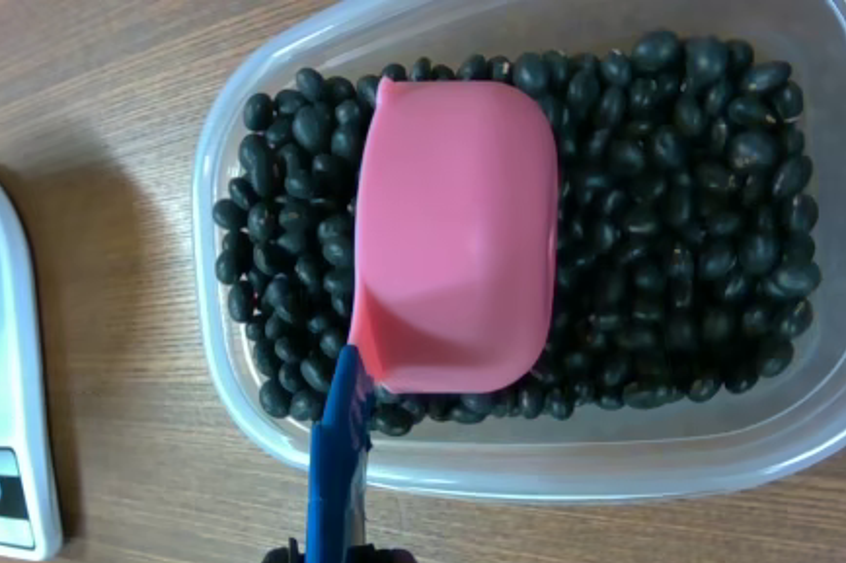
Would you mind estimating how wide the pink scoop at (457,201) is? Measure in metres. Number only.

0.041

